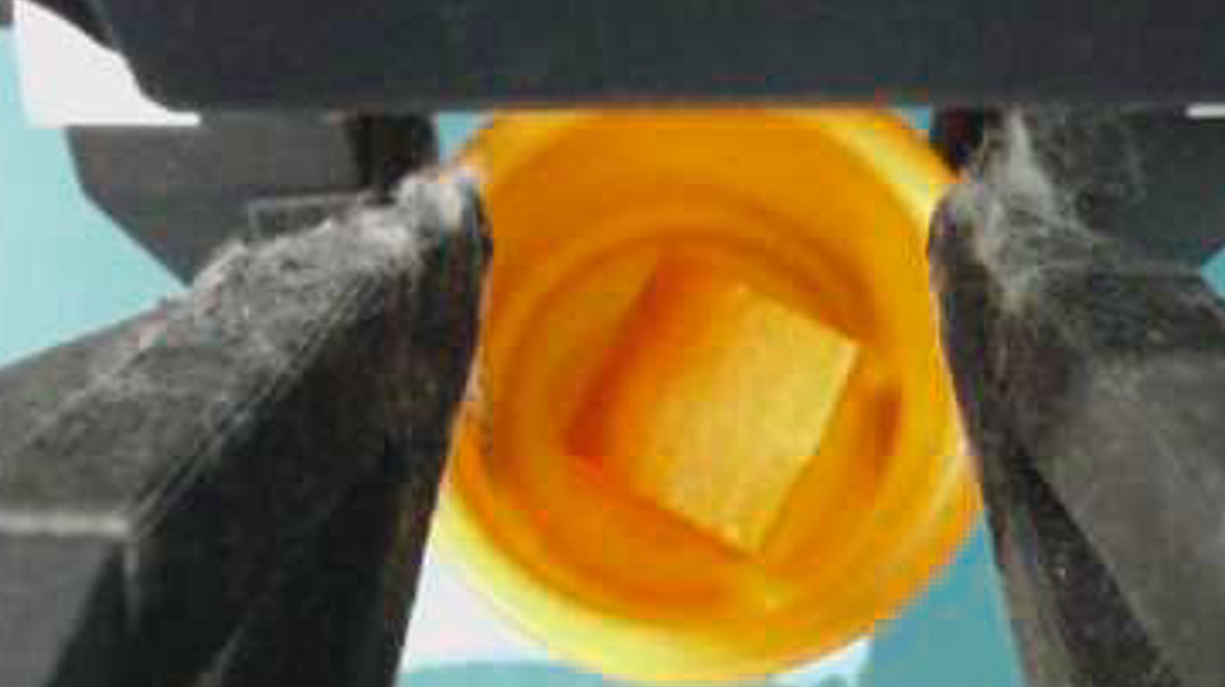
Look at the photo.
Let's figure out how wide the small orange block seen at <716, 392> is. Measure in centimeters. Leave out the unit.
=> 2.3
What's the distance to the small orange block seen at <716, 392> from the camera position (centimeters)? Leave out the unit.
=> 21.9
